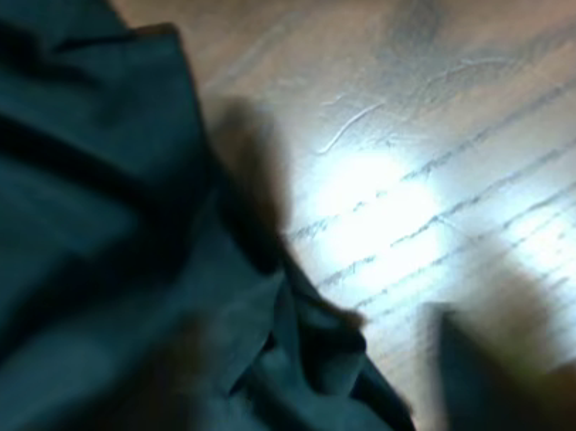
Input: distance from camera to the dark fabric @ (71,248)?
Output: about 190 mm
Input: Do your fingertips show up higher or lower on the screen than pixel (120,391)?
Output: higher
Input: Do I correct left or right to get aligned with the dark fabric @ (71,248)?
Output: left
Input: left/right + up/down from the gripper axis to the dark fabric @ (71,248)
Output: 101 mm to the left, 36 mm down
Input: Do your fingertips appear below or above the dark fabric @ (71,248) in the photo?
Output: below
